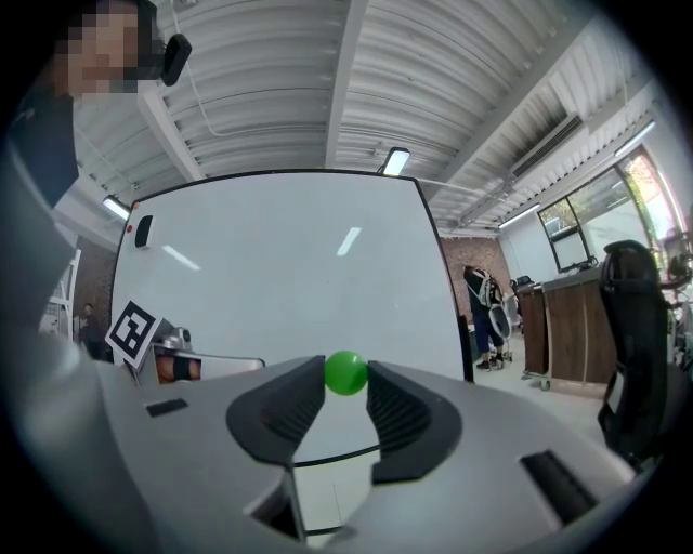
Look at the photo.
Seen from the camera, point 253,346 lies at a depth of 13.7 inches.
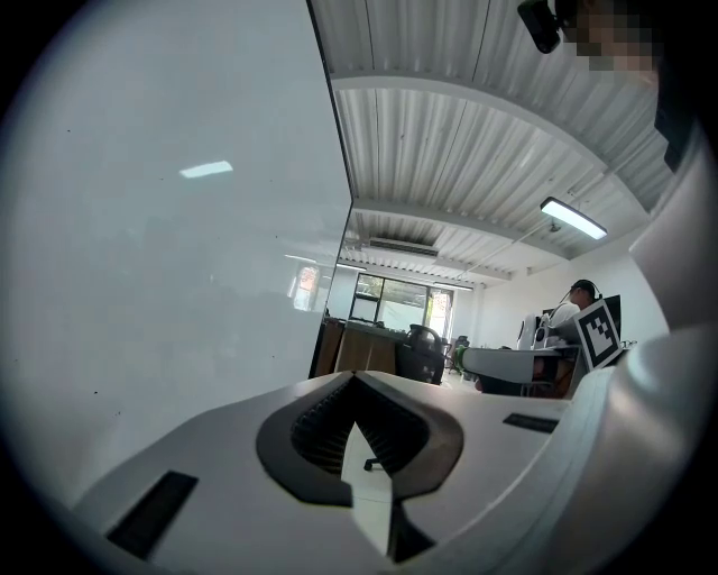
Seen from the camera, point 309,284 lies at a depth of 18.7 inches.
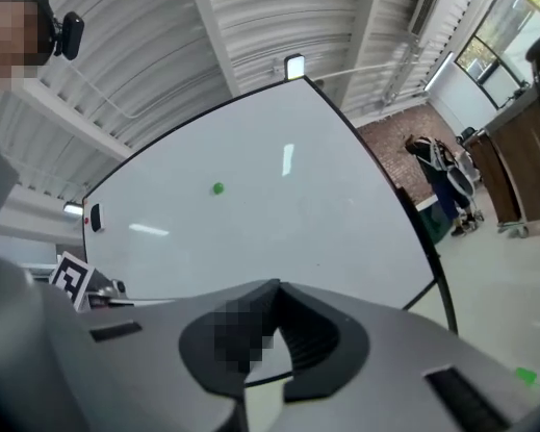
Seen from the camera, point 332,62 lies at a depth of 58.0 inches.
